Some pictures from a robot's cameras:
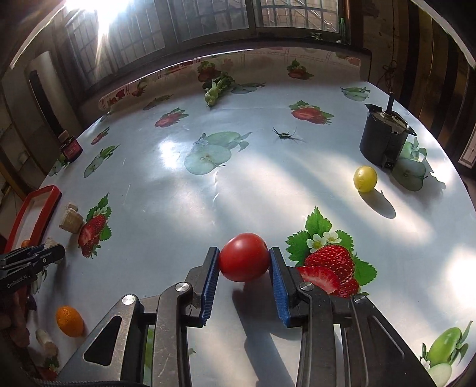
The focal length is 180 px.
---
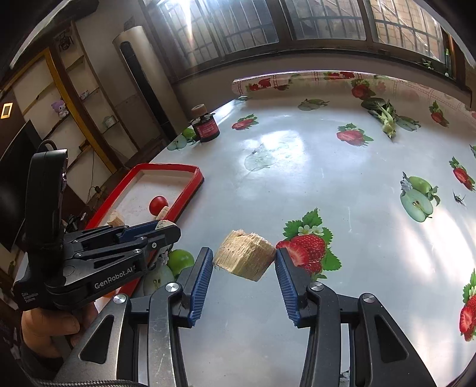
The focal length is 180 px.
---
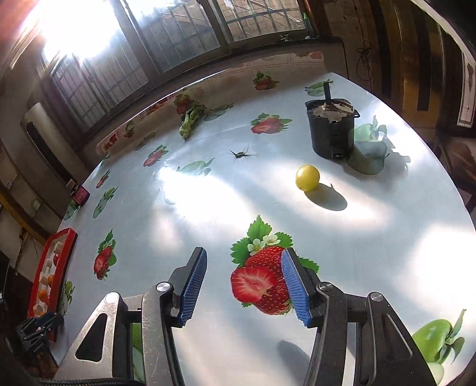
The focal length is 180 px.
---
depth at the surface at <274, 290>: 14 cm
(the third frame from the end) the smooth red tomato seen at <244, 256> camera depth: 11 cm
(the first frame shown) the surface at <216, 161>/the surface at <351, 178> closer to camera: the surface at <351, 178>
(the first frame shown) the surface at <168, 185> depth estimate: 20 cm
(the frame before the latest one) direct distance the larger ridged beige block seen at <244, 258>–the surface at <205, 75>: 193 cm
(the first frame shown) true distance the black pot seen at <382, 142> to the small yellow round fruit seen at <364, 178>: 6 cm
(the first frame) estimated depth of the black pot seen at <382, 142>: 16 cm
